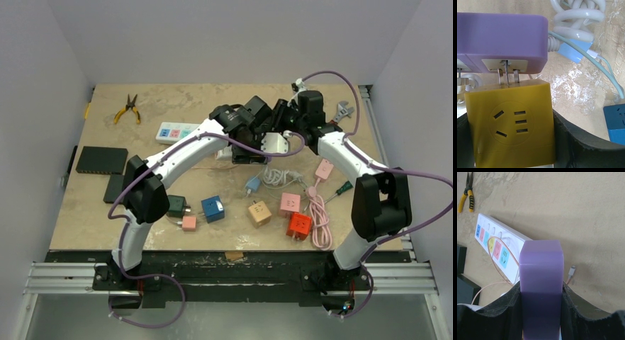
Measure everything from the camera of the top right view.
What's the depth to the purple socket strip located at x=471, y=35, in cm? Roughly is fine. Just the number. 9
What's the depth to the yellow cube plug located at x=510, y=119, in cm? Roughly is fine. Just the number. 10
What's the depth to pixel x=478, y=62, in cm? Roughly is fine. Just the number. 10
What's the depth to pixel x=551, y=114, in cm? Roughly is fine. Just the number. 10
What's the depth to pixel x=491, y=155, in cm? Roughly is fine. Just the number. 9
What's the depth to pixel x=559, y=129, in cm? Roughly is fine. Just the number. 10
